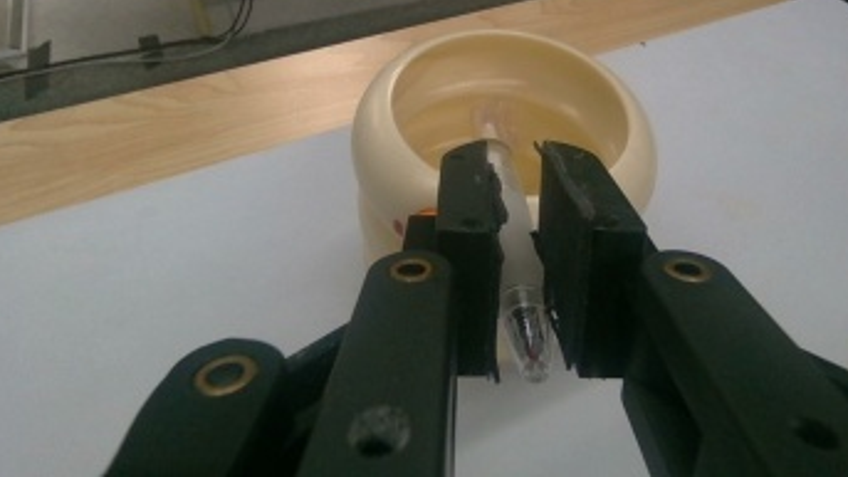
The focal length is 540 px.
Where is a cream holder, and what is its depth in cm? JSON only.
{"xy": [505, 82], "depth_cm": 22.0}
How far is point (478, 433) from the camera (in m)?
0.204
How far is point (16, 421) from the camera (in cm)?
19.7
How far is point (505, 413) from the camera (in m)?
0.209
